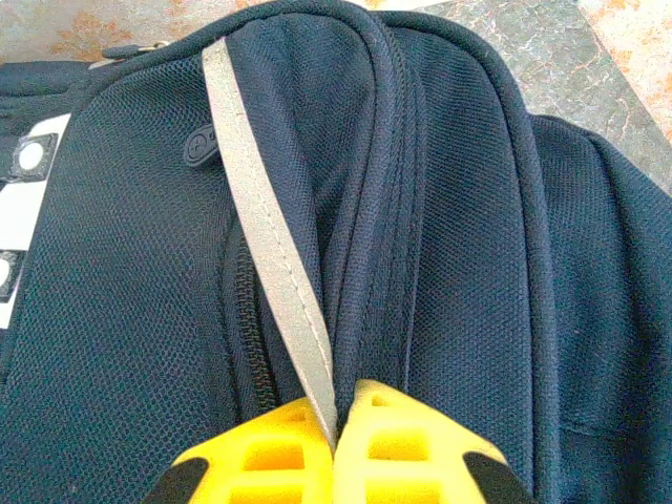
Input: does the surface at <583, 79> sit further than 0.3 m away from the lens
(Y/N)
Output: Y.
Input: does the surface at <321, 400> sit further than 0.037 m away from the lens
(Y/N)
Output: Y.
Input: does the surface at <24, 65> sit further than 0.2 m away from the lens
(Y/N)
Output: Y.
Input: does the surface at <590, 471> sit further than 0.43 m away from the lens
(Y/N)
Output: N.
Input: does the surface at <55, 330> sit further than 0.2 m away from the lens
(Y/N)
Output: N.
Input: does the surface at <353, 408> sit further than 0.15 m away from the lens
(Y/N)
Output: N.
